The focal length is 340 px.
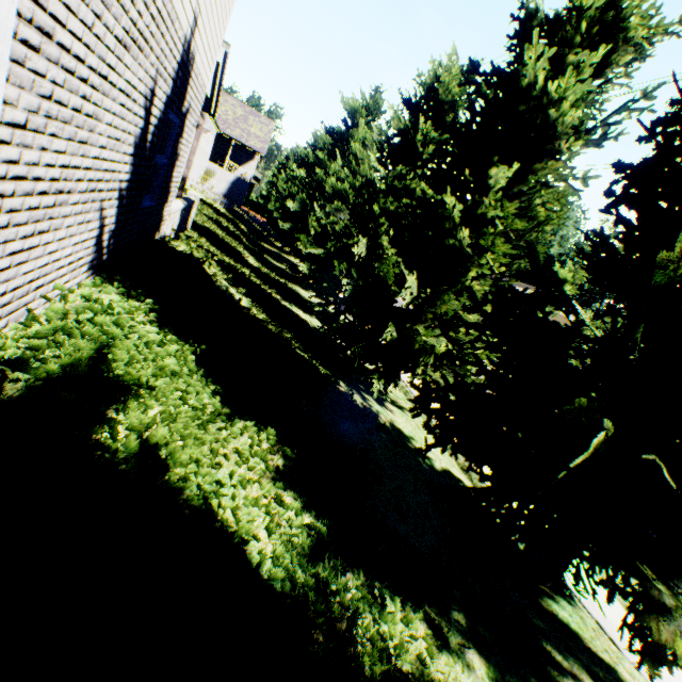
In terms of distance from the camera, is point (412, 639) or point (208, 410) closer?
point (412, 639)

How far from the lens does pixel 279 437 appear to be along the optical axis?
405 cm

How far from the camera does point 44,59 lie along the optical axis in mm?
2229

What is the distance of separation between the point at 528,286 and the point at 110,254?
177 ft

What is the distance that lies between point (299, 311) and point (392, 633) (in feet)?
36.3

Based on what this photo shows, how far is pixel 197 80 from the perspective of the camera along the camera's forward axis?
21.4 feet

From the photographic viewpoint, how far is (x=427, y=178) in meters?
7.89

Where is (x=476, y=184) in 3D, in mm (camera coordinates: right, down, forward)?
(3303, -3795, 8289)

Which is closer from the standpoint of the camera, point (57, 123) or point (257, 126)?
point (57, 123)

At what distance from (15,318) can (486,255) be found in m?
7.63

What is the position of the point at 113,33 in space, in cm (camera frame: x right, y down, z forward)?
(-197, -266, 295)

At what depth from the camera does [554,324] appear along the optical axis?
11.7 ft

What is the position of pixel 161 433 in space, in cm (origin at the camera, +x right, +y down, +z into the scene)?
(-149, 76, 283)

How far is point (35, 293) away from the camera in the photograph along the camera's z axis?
3.24 metres

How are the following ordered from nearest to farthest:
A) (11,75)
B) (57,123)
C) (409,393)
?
(11,75), (57,123), (409,393)

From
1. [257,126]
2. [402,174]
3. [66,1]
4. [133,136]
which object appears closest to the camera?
[66,1]

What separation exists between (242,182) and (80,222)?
41.3 meters

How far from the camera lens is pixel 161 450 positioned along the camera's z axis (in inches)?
110

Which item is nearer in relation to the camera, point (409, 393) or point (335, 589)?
point (335, 589)

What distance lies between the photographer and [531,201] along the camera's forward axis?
25.1 ft

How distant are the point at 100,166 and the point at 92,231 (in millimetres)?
796

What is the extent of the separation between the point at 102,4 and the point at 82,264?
102 inches

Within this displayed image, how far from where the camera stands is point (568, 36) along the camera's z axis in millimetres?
6758
